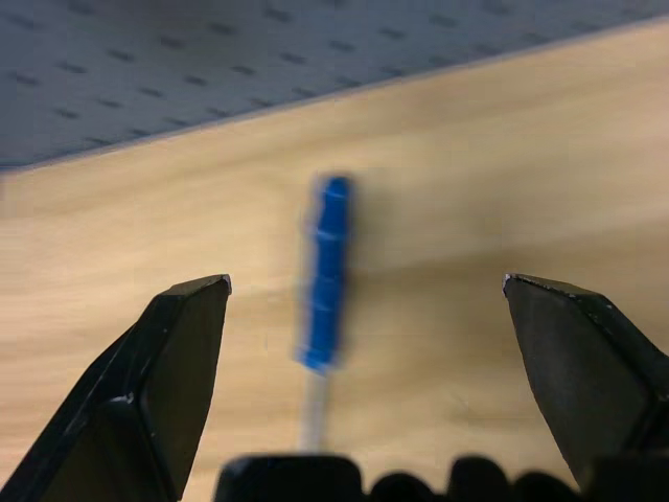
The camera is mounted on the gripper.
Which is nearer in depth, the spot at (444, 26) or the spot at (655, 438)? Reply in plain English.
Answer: The spot at (655, 438).
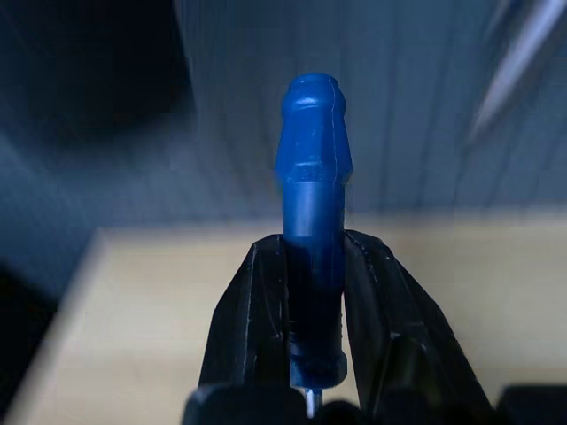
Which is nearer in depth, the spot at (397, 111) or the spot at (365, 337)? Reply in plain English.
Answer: The spot at (365, 337).
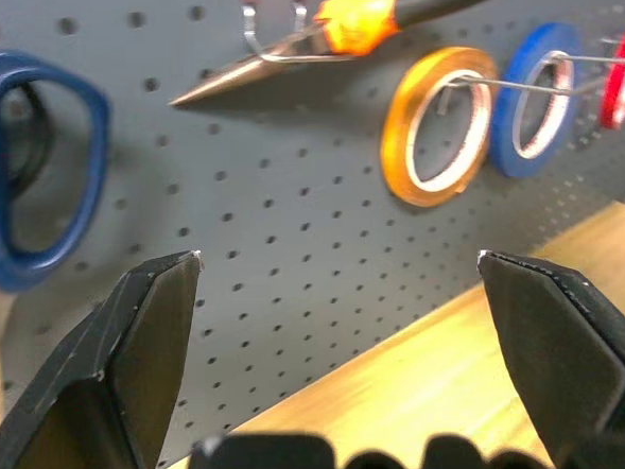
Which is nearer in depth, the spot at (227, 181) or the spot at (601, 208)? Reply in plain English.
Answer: The spot at (227, 181).
